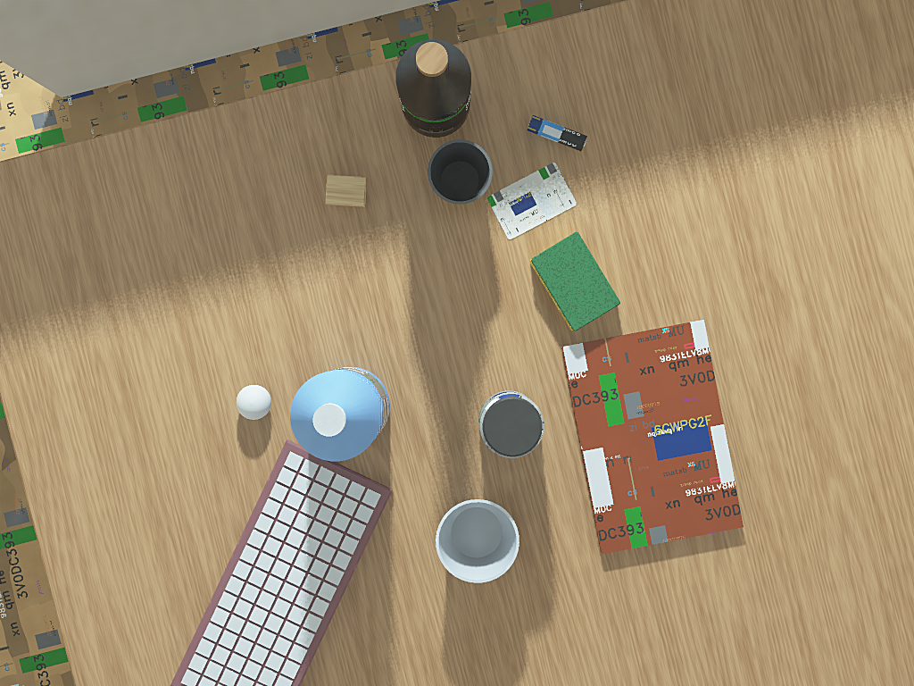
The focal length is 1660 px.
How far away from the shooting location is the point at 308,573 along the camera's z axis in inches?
72.32

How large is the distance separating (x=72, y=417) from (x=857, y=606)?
0.899 metres

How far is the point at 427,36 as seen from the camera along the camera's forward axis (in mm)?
2669

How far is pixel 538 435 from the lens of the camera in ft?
5.657

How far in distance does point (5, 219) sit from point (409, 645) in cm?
65.3

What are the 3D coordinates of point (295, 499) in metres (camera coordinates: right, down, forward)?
(-0.178, 0.173, 1.834)

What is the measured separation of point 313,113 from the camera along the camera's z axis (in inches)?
72.80

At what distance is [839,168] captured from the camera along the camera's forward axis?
1849mm

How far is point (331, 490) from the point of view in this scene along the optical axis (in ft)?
6.015

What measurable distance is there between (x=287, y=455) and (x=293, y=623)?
0.612 feet

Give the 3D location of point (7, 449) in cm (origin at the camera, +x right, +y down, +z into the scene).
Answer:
(-72.3, 17.2, 267.2)

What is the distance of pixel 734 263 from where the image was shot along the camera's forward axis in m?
1.850

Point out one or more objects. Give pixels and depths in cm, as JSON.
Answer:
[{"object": "ball", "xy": [253, 402], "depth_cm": 181.2}, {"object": "battery", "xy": [557, 133], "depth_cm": 183.1}]

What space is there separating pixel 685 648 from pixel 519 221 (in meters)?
0.510

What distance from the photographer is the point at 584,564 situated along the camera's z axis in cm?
185.1
